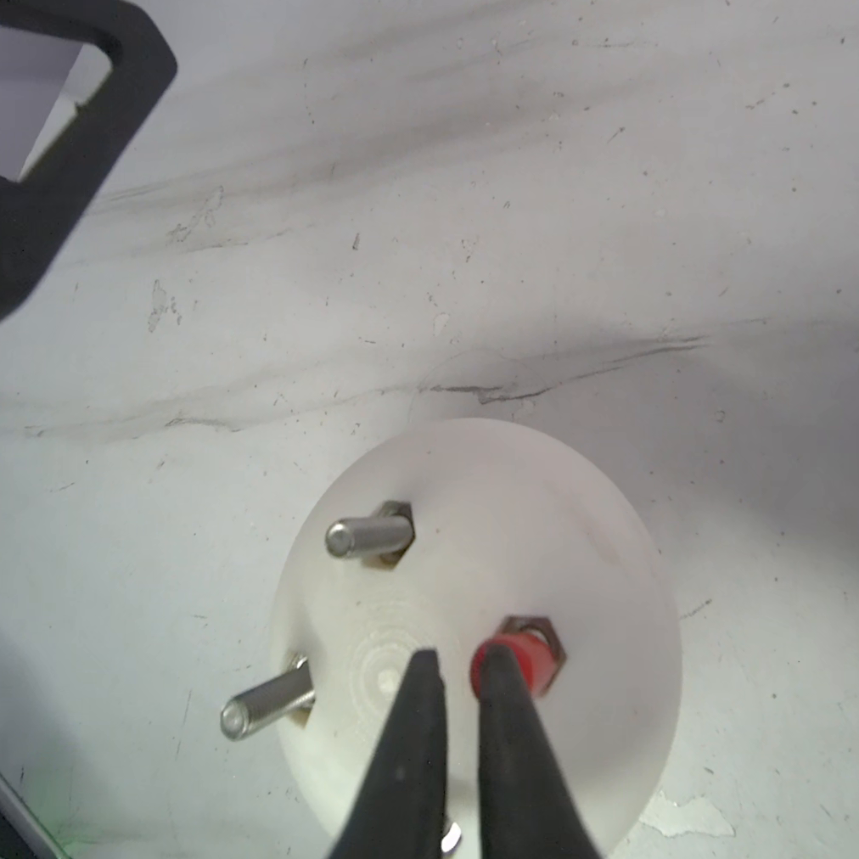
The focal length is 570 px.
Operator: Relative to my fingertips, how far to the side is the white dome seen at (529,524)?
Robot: For the white dome seen at (529,524): 17mm right.
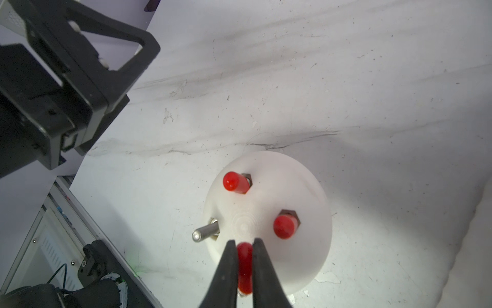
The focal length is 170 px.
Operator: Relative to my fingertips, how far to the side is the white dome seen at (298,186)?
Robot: For the white dome seen at (298,186): 41mm right.
